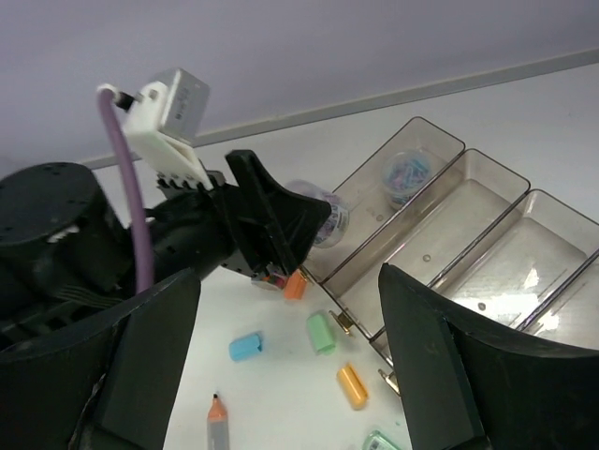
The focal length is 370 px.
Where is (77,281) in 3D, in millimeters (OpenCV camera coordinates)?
(-110, 26, 179)

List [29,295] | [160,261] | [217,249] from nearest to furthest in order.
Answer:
[29,295]
[160,261]
[217,249]

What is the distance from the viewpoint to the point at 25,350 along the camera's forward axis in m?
0.071

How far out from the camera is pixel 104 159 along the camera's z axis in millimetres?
757

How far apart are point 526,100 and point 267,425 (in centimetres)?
50.8

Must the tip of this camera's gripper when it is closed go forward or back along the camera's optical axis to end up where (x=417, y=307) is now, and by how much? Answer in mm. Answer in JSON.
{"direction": "back", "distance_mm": 48}

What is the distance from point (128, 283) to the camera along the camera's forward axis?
203 mm

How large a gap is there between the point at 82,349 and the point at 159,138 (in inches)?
6.49

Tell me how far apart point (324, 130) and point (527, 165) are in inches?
10.96

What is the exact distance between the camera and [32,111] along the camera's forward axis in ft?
2.193

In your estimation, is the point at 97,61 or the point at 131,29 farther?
the point at 97,61

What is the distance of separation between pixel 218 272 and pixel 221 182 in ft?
0.987

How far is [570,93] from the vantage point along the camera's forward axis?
454 mm

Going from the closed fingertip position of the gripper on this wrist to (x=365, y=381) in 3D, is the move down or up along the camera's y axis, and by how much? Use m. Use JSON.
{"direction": "down", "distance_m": 0.145}

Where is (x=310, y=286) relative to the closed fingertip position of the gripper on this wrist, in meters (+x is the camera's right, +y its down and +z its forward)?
(0.016, 0.054, 0.316)

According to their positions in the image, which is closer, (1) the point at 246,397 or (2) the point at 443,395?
(2) the point at 443,395

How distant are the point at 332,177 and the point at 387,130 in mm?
104

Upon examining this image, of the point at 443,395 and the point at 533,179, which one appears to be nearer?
the point at 443,395

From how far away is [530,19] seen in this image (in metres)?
0.457

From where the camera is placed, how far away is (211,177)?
24.2 cm

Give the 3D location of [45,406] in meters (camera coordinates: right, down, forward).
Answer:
(-0.043, 0.030, 0.061)

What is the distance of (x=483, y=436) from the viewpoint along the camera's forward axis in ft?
0.229

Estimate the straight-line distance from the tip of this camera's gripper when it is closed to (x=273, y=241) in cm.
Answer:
11.2

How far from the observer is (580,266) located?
36.5cm

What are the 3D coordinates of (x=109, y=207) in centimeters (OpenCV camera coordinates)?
(-9.4, -1.0, 17.9)

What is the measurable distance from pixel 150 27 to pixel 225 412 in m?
0.510

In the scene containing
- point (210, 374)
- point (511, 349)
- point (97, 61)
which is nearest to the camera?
point (511, 349)
